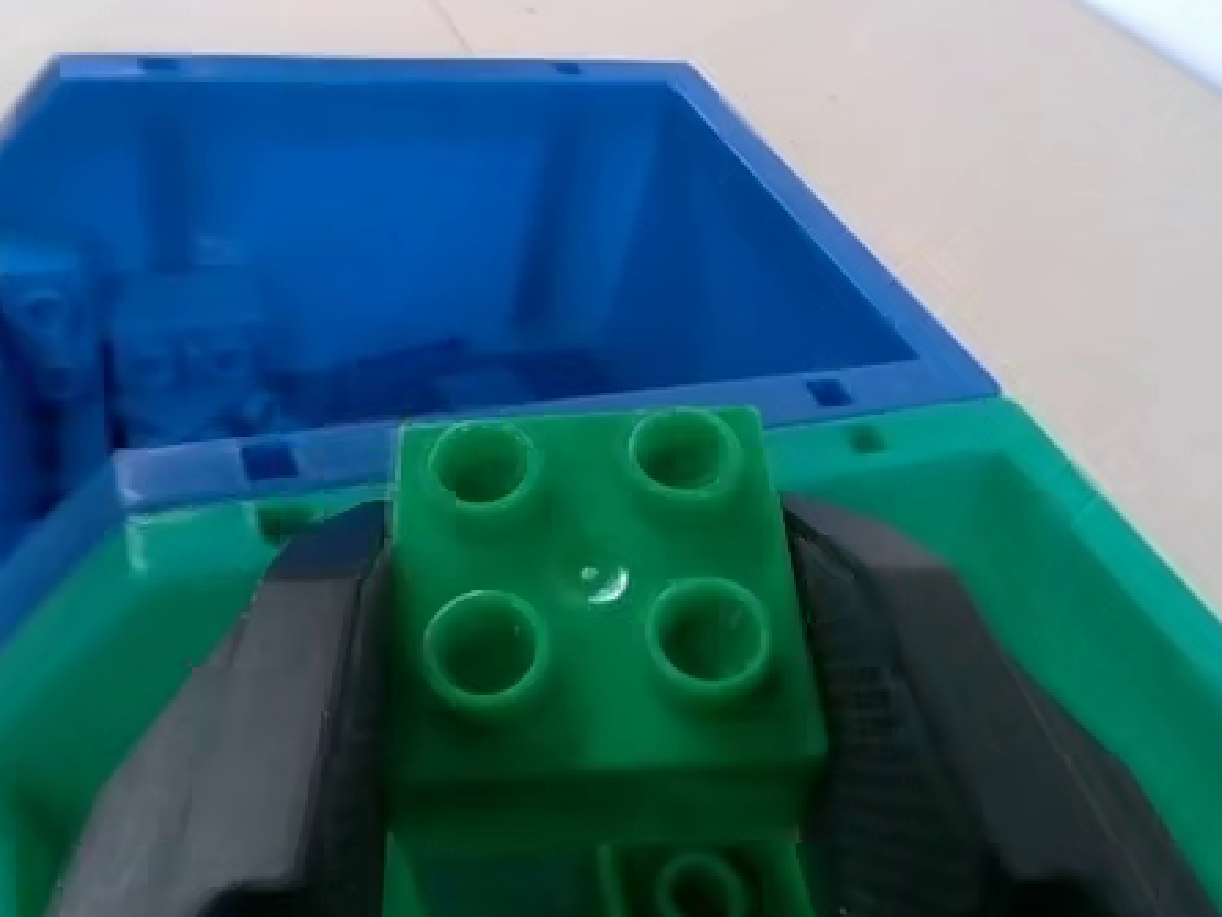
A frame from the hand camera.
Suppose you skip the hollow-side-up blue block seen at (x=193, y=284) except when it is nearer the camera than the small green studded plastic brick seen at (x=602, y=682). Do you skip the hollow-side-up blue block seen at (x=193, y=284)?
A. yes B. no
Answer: A
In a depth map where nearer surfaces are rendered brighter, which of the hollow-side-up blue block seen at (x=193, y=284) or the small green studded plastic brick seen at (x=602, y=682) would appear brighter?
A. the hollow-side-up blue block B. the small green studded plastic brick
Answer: B
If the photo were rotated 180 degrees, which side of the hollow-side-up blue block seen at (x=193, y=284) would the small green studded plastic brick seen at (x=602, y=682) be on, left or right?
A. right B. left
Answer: B
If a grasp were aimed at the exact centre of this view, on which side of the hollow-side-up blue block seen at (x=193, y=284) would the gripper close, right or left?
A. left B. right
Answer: B
